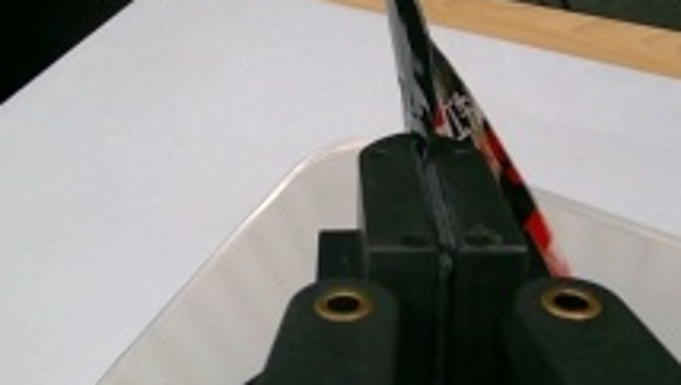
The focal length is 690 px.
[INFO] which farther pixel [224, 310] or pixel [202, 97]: pixel [202, 97]
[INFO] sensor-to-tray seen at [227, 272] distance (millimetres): 215
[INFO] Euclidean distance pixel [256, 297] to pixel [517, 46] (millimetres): 239
